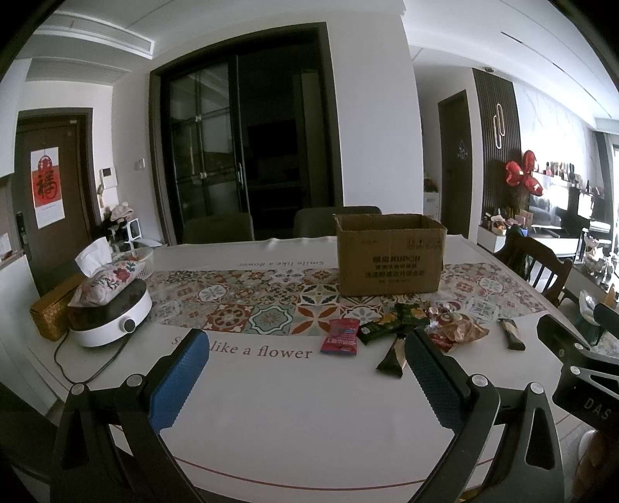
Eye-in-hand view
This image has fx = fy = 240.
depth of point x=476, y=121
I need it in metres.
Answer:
Seen from the camera, point x=476, y=121 lies at a depth of 1.865 metres.
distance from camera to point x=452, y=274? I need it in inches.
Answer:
The z-distance from the camera to point x=452, y=274 is 22.0 inches.
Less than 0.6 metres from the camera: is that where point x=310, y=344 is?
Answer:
Yes.
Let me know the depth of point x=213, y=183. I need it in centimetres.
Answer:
The range from the camera to point x=213, y=183 is 177.5 centimetres.
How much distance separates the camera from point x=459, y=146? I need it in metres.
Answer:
Point x=459, y=146 appears at a camera distance of 2.493 metres.
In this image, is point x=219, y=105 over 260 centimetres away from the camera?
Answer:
No.
